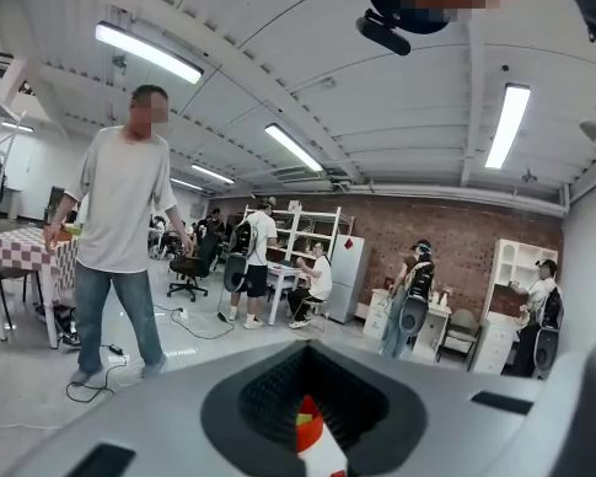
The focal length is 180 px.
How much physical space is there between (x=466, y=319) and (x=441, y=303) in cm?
45.8

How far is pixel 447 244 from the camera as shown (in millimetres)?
2553

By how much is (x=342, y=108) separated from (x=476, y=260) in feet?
9.818

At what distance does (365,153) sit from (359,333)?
9.425 feet

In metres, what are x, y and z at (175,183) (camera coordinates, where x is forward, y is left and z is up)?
(5.008, 3.726, 1.703)

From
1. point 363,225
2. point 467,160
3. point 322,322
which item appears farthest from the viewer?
point 363,225

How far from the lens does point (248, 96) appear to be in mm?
2050

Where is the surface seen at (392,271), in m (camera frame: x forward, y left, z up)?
(3.034, -1.685, -0.568)

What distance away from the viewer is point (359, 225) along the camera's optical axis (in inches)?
140.38

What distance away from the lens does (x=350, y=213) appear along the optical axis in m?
3.733

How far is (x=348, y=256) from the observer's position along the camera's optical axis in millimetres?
2997

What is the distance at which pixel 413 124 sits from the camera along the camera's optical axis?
1.825m

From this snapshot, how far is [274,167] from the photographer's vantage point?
4.224 meters

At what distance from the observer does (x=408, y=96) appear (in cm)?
146.3

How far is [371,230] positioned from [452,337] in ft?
7.552

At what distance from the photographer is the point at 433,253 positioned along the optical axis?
2.672 metres

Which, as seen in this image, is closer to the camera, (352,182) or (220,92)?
(220,92)

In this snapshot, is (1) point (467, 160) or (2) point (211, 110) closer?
(1) point (467, 160)

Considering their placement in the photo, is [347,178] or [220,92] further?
[347,178]

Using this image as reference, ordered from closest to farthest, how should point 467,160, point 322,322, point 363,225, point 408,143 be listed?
point 467,160 < point 408,143 < point 322,322 < point 363,225

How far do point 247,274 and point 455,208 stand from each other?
341.0 cm

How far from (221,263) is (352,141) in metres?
4.851

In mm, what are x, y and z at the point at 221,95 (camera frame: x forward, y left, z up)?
(2058, 1013, 1914)
